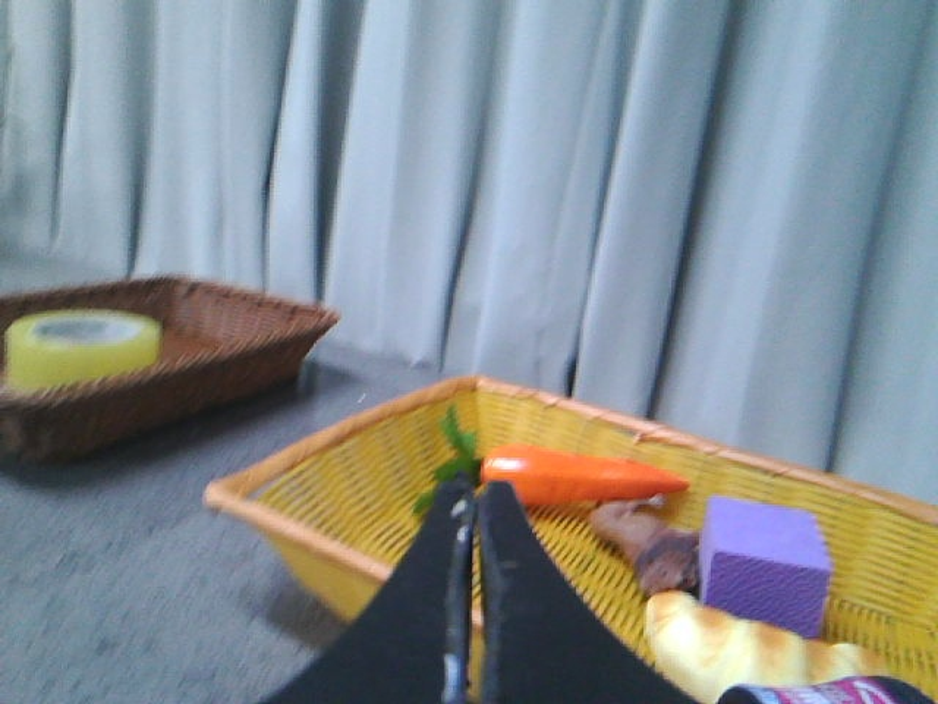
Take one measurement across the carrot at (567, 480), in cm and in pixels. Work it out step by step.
Physical size ~ 12.7 cm
Edges: (480, 469), (665, 494)
Size in the image = sqrt((665 - 480)**2 + (494 - 469)**2) = 187 px
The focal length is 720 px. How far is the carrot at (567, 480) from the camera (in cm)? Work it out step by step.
Distance = focal length * physical size / size in the image = 720 * 12.7 / 187 = 48.9 cm
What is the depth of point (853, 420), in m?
0.63
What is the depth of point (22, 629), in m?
0.34
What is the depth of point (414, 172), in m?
0.78
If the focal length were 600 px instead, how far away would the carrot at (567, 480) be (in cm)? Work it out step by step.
Distance = focal length * physical size / size in the image = 600 * 12.7 / 187 = 40.7 cm
